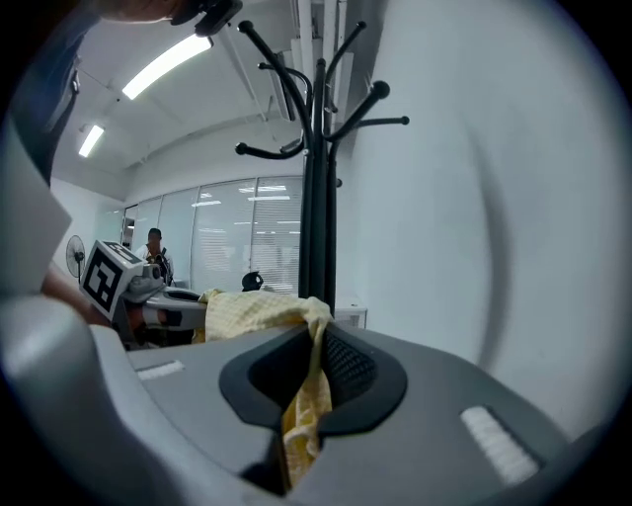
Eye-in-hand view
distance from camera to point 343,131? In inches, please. 6.4 inches
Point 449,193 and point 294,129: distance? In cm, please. 251.4 centimetres
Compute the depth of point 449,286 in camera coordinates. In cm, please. 36.6 centimetres
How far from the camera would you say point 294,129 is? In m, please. 2.018 metres
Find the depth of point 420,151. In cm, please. 48.0 centimetres
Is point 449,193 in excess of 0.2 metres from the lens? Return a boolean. true
